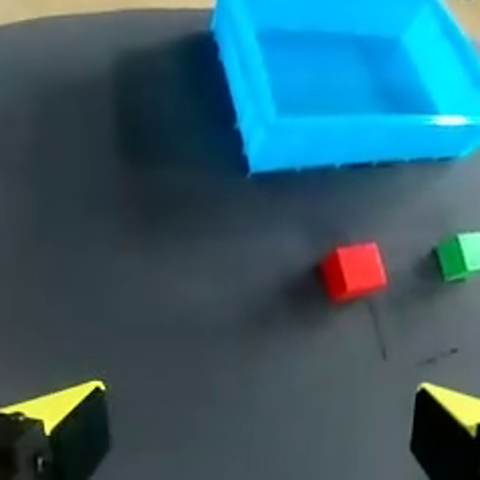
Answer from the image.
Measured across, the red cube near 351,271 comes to 0.04 m.
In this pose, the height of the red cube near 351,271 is 0.03 m.
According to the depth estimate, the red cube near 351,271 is 0.27 m from the camera.
